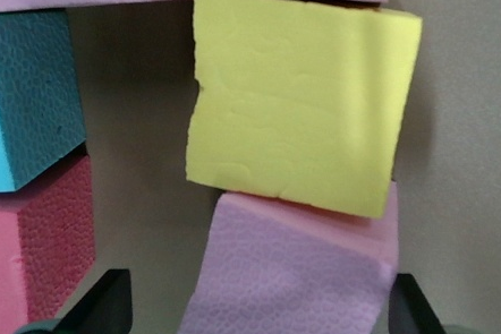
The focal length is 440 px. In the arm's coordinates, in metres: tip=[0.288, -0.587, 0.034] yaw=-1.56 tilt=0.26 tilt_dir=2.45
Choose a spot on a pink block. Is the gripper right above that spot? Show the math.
Pink block: pixel (289, 294)
Where the gripper would land: (261, 295)
Offset right in the picture ≈ 0.014 m
Offset up in the picture ≈ 0.017 m
Picture right, in the arm's axes = (cos(yaw), sin(yaw)) = (cos(-1.56), sin(-1.56)) = (0.011, -1.000)
Picture up, in the arm's axes = (-sin(yaw), cos(yaw)) = (1.000, 0.011)
Move = offset right × picture right + offset up × picture up = 0.014 × (0.011, -1.000) + 0.017 × (1.000, 0.011) = (0.017, -0.014) m
Target = tip + move = (0.288, -0.587) + (0.017, -0.014) = (0.305, -0.601) m
Distance to move = √(0.017² + (-0.014)²) = 0.022 m
Lined up (within 0.02 m)? 0.022 ≥ 0.02, so no
